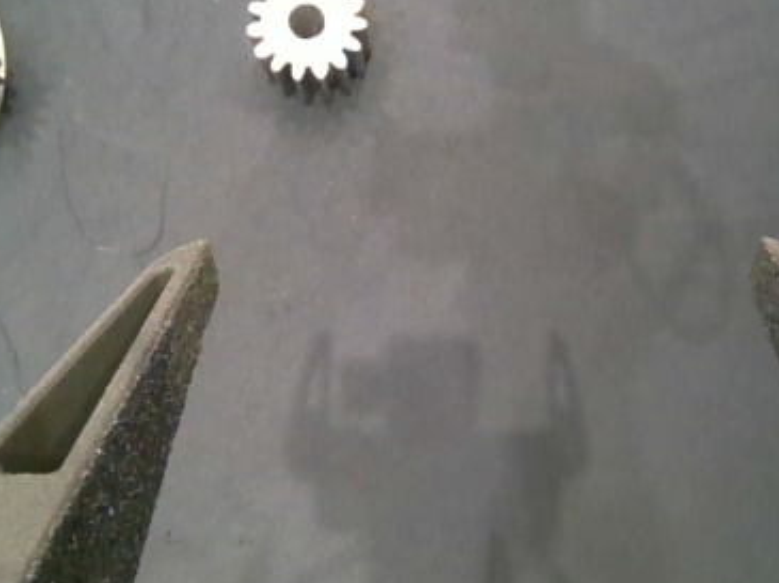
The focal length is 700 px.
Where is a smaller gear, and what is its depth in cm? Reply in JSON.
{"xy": [308, 28], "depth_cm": 30.0}
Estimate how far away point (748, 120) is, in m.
0.318
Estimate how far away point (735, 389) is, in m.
0.312
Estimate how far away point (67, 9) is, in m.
0.317
